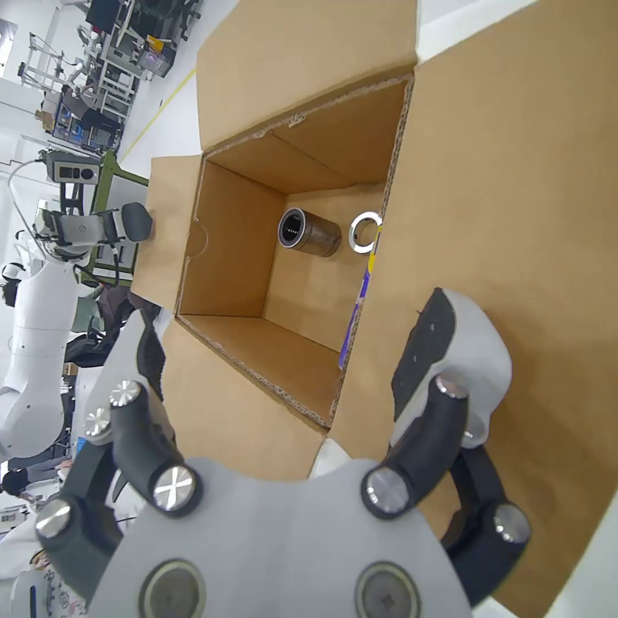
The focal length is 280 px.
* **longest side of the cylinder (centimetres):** 8.3
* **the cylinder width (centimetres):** 4.8
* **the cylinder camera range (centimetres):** 33.8
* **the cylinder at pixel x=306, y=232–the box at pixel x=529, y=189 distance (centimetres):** 24.3
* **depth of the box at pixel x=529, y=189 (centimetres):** 11.3
